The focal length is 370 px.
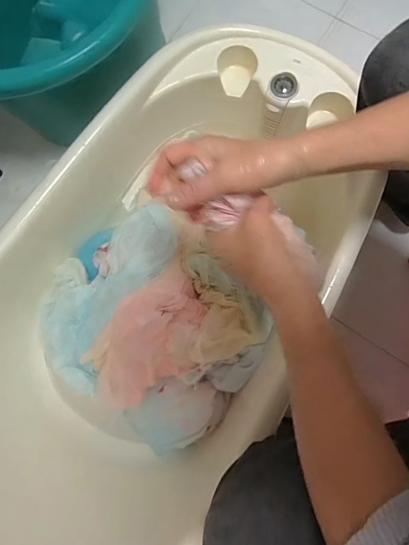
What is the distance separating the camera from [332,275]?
0.519 metres

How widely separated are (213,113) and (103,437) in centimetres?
60.0

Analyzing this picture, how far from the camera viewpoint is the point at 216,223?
1.111ft

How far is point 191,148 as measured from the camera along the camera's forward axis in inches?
12.18

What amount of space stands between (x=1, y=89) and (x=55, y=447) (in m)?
0.540

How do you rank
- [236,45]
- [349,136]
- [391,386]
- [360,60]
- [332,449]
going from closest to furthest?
[332,449] < [349,136] < [236,45] < [391,386] < [360,60]

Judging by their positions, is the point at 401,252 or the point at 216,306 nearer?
the point at 216,306

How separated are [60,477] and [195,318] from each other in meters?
0.300

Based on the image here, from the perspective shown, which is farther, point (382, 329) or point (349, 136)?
point (382, 329)

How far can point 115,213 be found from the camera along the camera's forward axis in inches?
29.24

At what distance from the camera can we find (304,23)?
80.6 cm

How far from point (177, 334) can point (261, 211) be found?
312mm

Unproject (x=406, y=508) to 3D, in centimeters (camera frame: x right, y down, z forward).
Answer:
(11.7, 13.2, 23.3)

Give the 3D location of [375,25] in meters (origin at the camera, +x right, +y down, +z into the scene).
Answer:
(0.453, -0.656, 0.886)

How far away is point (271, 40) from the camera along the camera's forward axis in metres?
0.570

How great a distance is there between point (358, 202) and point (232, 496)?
39.4 cm

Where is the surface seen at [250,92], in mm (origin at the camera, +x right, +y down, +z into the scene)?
(82, -316, 606)

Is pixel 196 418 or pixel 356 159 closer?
pixel 356 159

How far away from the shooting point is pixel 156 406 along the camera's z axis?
58.1cm

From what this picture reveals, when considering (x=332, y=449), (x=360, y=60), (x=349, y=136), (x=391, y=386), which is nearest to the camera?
(x=332, y=449)

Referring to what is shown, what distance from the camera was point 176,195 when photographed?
310 millimetres

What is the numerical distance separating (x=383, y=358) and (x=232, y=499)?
543mm

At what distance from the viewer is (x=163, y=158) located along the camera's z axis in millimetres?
324
